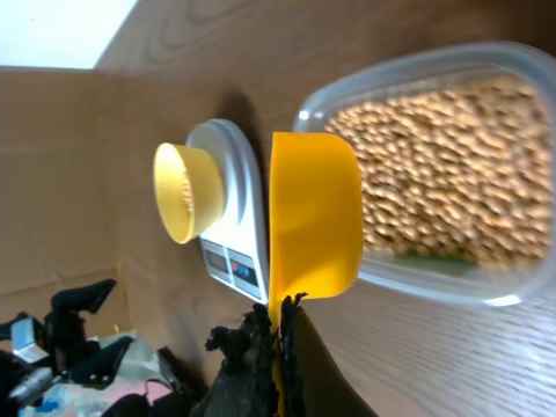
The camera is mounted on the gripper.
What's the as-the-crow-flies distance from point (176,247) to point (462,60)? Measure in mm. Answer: I get 622 mm.
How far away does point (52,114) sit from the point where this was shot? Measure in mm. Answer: Looks like 1041 mm.
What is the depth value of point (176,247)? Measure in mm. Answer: Looks like 707 mm.
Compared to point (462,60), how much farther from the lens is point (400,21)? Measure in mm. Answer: Point (400,21) is 94 mm farther back.
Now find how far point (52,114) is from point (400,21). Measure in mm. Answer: Roughly 1076 mm.
